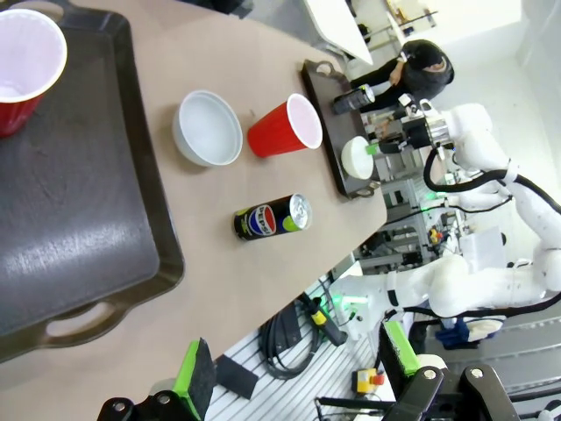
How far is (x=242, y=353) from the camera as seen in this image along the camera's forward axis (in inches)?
26.34

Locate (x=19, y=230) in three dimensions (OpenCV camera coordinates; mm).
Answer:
(-258, 13, 250)

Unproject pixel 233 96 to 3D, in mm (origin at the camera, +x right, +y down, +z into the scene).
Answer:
(-77, -232, 575)

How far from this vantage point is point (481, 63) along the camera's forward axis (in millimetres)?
4239

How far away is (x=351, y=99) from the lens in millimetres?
814

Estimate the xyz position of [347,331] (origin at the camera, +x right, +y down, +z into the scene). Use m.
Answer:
(0.246, 0.381, 0.993)

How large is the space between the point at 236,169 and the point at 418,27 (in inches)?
209.40

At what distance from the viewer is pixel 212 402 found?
574 mm

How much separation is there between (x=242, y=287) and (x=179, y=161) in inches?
8.64

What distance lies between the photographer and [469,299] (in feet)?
2.44

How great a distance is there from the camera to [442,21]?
3941 millimetres

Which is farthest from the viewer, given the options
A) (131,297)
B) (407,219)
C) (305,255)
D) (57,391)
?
(407,219)

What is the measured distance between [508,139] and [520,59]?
1.50 meters

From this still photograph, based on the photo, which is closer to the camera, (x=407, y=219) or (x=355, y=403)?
(x=355, y=403)

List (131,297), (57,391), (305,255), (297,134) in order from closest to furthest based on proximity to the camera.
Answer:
(57,391) < (131,297) < (297,134) < (305,255)

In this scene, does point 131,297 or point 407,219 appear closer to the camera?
point 131,297

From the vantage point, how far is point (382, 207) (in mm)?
1032

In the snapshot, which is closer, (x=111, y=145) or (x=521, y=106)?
(x=111, y=145)

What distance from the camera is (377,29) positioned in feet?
14.19

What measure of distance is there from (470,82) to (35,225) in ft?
19.66

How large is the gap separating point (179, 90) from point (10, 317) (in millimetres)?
406

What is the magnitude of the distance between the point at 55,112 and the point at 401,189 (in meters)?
2.90

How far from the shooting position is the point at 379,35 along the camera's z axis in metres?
4.35
